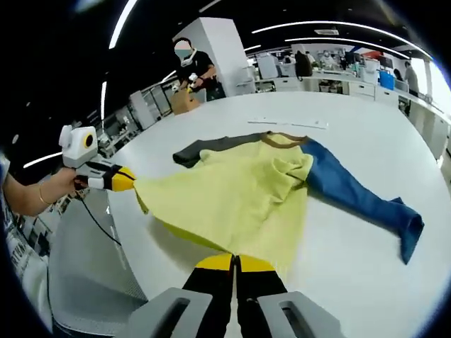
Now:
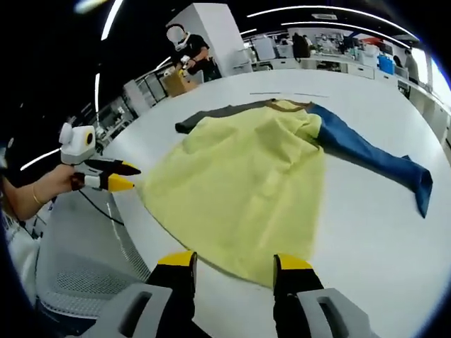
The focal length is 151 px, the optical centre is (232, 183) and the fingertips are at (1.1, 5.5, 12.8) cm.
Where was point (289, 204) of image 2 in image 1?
[270, 244]
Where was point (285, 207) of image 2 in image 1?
[266, 246]
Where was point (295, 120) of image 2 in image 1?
[287, 164]
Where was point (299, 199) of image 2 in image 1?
[280, 240]
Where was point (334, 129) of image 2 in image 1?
[325, 171]
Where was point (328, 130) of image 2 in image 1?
[318, 174]
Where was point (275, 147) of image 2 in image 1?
[265, 186]
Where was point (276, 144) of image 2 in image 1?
[266, 184]
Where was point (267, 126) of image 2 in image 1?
[260, 166]
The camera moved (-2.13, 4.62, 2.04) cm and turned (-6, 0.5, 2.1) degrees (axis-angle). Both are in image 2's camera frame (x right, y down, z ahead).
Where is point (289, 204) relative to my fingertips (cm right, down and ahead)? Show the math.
In image 1: (270, 244)
Lens distortion: too large to triangulate
Depth by eye ≈ 16.8 cm
Right of the camera ≈ 6.8 cm
Down from the camera ≈ 2.5 cm
Offset = (right, down, depth) - fingertips = (6.8, 2.5, 16.8) - (1.1, 5.5, 12.8) = (5.7, -3.0, 4.0) cm
Between the fingers? no
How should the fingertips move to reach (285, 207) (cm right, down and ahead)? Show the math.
In image 1: (266, 246)
Lens distortion: too large to triangulate
Depth by eye ≈ 16.7 cm
Right of the camera ≈ 6.2 cm
Down from the camera ≈ 2.8 cm
Offset = (right, down, depth) - fingertips = (6.2, 2.8, 16.7) - (1.1, 5.5, 12.8) = (5.1, -2.7, 3.9) cm
Between the fingers? no
